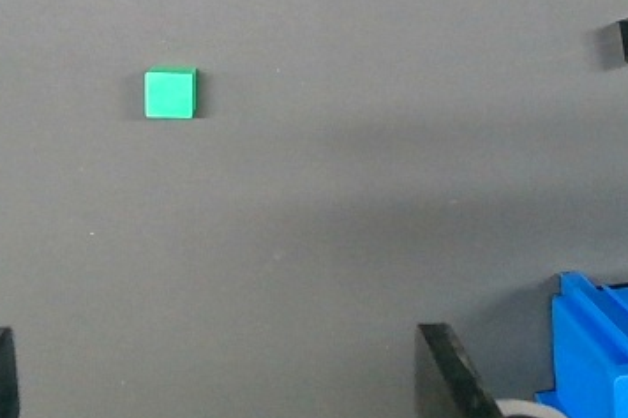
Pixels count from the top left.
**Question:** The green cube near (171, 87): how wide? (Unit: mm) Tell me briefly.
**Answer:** About 38 mm across.

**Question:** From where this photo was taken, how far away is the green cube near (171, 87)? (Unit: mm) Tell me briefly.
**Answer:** Depth: 526 mm.

